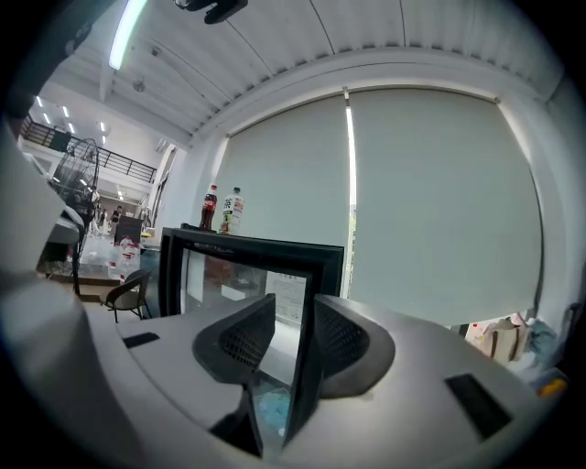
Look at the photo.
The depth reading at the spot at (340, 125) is 1.020 m.
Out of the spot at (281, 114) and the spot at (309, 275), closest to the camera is the spot at (309, 275).
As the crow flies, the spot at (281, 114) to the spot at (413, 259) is 1.915 m.
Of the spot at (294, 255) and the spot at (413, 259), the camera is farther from the spot at (413, 259).
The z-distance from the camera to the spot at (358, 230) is 0.855 m.
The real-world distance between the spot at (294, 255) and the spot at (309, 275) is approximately 0.030 m.
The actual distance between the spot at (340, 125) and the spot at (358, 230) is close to 0.936 m.
